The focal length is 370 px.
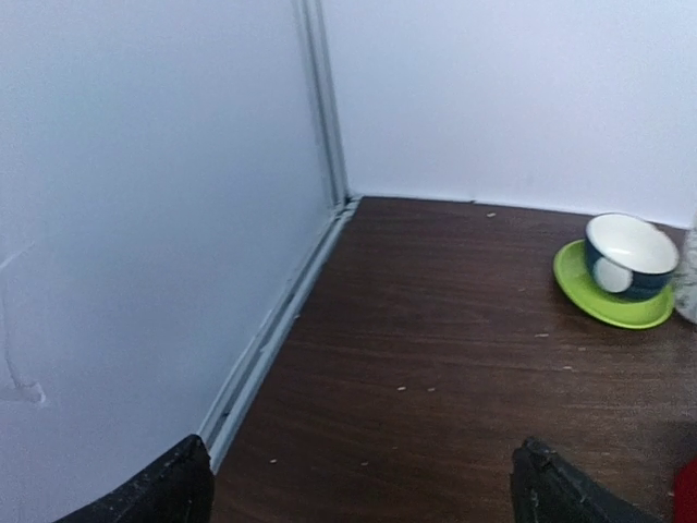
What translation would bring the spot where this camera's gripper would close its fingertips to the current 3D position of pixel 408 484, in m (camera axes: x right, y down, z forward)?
(0.036, 0.102, 0.143)

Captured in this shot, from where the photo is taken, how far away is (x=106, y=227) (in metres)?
0.208

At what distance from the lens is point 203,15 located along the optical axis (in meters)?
0.257

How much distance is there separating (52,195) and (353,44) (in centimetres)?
44.8

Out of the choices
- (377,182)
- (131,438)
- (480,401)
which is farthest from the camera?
(377,182)

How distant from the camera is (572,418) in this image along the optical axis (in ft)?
0.831

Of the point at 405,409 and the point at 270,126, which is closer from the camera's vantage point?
the point at 405,409

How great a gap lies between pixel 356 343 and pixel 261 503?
6.81 inches

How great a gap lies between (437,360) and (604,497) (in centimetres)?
27.0

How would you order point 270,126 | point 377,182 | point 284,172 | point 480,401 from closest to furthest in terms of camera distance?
1. point 480,401
2. point 270,126
3. point 284,172
4. point 377,182

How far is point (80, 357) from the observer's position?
0.192 m

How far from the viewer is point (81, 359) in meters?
0.193

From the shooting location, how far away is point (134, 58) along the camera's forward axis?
0.661 feet

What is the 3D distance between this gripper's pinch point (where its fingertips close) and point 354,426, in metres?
0.200

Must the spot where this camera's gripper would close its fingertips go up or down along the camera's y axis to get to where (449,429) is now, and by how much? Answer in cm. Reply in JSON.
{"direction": "down", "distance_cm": 7.2}

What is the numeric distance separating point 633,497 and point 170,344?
1.280 ft

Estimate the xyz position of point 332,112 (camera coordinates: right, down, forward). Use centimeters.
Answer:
(-3.9, -24.7, 53.0)

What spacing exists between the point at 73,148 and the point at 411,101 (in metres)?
0.447

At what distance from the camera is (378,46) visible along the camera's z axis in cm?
45.5

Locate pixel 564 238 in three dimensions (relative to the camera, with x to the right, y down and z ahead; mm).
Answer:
(280, -47, 441)

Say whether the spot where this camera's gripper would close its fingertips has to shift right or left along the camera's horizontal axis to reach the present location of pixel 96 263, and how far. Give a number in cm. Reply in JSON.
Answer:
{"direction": "left", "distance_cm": 17.5}

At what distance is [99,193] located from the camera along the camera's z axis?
0.654 feet

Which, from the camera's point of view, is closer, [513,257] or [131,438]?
[131,438]

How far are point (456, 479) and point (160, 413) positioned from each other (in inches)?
9.42

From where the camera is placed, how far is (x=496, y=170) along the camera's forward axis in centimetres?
52.4

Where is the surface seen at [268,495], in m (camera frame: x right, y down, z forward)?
(-0.067, 0.168, 0.237)

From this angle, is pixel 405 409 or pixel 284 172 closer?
pixel 405 409
